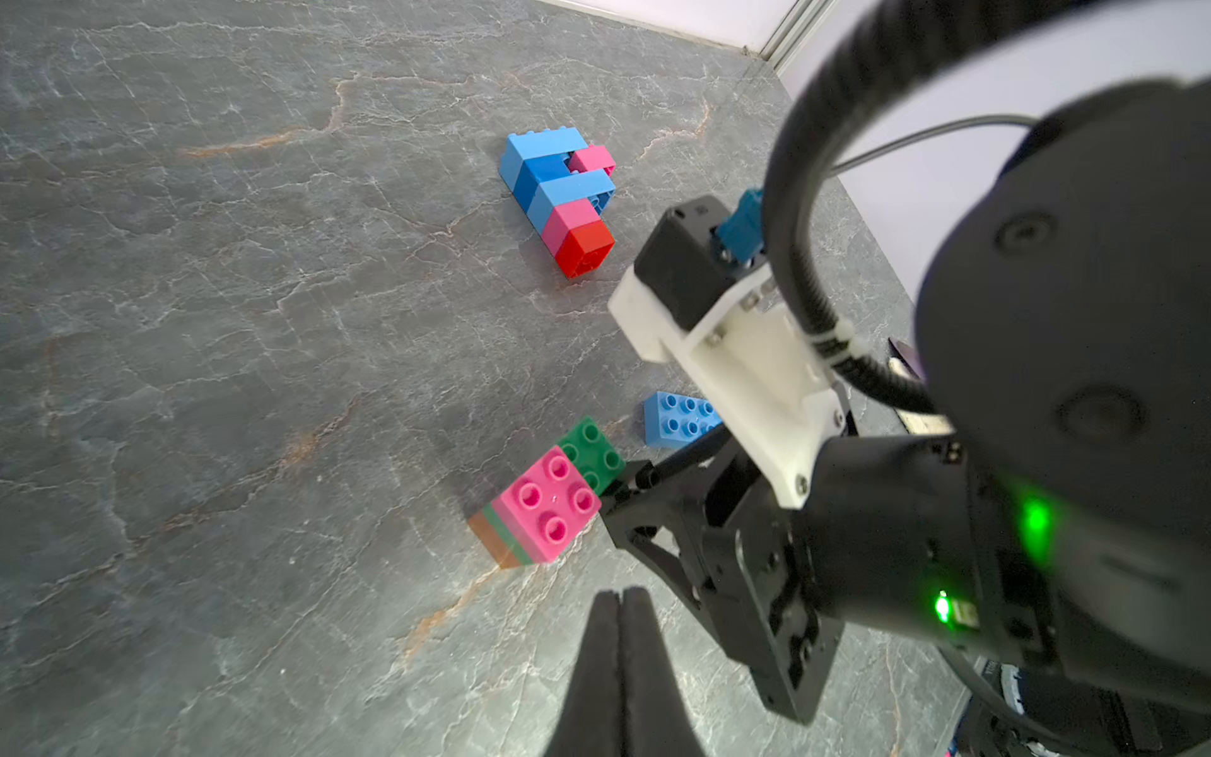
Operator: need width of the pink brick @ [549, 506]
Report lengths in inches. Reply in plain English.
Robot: The span of the pink brick @ [549, 506] from edge to edge is 1.4 in.
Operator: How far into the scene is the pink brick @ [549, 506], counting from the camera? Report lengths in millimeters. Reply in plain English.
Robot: In camera coordinates, the pink brick @ [549, 506] has a depth of 170 mm.
